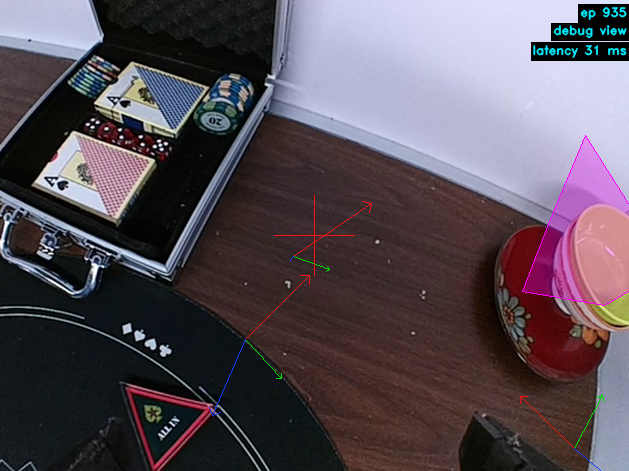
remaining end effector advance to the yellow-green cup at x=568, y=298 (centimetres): 16.9
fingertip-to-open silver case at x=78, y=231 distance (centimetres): 23.7
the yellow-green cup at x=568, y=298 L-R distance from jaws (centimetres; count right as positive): 22.9
